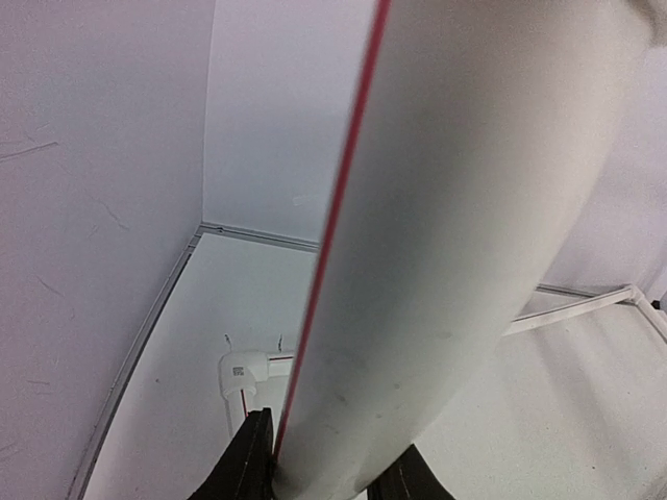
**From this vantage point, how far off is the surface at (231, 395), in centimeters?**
31.7 cm

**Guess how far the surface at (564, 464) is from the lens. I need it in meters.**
0.308 m

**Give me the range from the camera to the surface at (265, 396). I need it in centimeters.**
34.6 cm

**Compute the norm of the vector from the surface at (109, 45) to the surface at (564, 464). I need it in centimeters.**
63.9 cm

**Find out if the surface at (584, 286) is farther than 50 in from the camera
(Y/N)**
N

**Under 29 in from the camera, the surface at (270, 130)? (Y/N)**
Y

